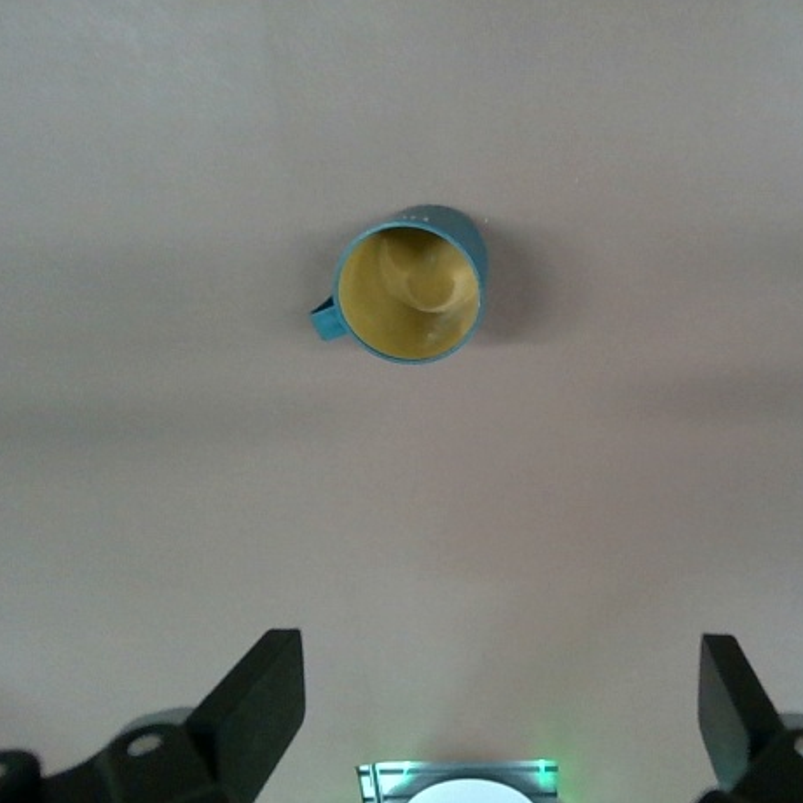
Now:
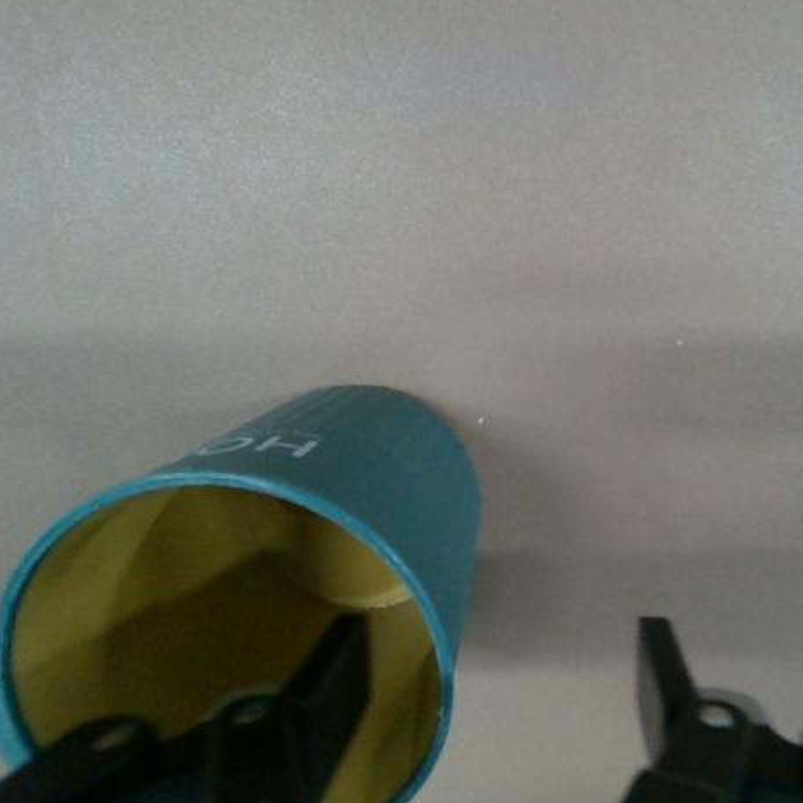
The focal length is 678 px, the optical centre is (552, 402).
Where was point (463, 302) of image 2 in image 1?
[476, 162]
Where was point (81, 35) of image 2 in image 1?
[299, 41]
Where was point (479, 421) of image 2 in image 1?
[485, 220]
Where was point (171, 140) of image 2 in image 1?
[340, 88]
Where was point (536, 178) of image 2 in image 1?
[508, 102]
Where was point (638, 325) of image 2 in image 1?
[557, 171]
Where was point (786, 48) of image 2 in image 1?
[619, 36]
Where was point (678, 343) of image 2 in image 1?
[577, 179]
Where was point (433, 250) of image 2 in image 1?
[462, 137]
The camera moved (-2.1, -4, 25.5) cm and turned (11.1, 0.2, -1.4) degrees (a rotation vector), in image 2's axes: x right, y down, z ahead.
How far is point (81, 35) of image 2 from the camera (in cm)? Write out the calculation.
Match in image 1: (299, 41)
Lens distortion: small
With the camera's turn undone = (299, 41) rotated by (-11.1, -0.2, 1.4) degrees = (323, 190)
Parallax in x = 323 − 81 = 242 px
Pixels from centre = 323 − 552 = -229 px
Depth = (focal length × move right − pixels from centre × move ahead) / parallax = (678 × (-2.1) − (-229) × 25.5) / 242 = (-1423.8 − (-5839.5)) / 242 = 4415.7 / 242 = 18.2 cm
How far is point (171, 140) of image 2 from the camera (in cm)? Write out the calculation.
Match in image 1: (340, 88)
Lens distortion: small
With the camera's turn undone = (340, 88) rotated by (-11.1, -0.2, 1.4) degrees = (357, 231)
Parallax in x = 357 − 171 = 186 px
Pixels from centre = 357 − 552 = -195 px
Depth = (focal length × move right − pixels from centre × move ahead) / parallax = (678 × (-2.1) − (-195) × 25.5) / 186 = (-1423.8 − (-4972.5)) / 186 = 3548.7 / 186 = 19.1 cm
